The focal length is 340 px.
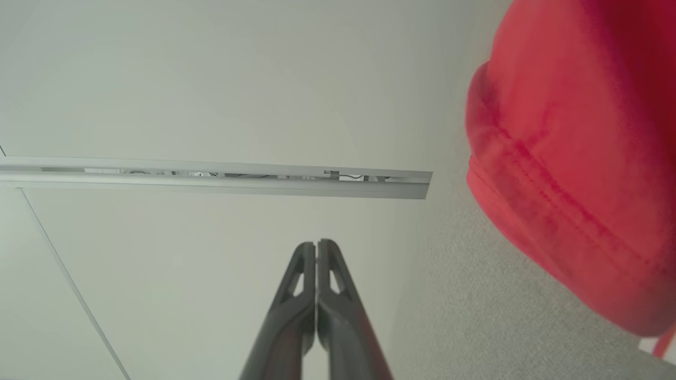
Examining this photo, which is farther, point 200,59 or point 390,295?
point 390,295

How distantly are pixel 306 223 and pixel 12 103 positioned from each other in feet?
2.286

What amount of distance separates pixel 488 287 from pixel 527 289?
0.049 m

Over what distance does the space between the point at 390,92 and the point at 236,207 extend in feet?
1.454

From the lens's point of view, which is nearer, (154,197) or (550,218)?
(550,218)

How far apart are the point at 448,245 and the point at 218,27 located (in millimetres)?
555

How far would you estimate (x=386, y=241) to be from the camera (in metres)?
0.889

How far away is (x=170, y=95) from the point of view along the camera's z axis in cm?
68.8

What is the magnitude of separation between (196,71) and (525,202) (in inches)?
26.70

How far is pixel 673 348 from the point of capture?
125 millimetres

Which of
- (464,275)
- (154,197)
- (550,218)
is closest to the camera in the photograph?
(550,218)

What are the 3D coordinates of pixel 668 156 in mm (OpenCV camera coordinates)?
(87, -9, 94)

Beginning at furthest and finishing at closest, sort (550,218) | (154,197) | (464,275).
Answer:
(154,197) > (464,275) > (550,218)

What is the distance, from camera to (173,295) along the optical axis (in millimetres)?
980

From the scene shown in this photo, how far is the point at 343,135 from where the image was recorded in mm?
744

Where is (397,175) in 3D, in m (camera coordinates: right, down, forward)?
(0.136, -0.032, 0.800)

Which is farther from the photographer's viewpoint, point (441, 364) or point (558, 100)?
point (441, 364)

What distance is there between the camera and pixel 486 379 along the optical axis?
268 mm

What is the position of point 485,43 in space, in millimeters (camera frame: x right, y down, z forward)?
(136, -135, 334)

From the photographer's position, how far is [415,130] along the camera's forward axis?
0.743 metres

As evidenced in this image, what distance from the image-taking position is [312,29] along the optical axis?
0.636m

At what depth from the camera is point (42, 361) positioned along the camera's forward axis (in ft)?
3.458

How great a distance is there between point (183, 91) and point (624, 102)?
0.726m
